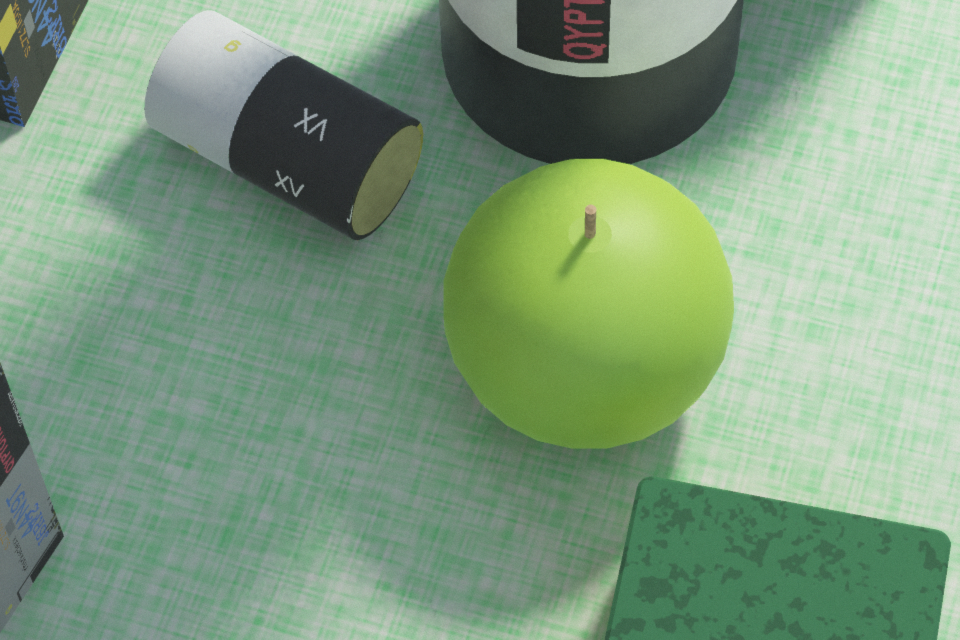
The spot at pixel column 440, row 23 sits 674 mm from the camera.
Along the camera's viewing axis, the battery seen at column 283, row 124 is 640 mm out.
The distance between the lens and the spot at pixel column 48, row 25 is 674 mm.
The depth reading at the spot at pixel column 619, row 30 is 619 mm.
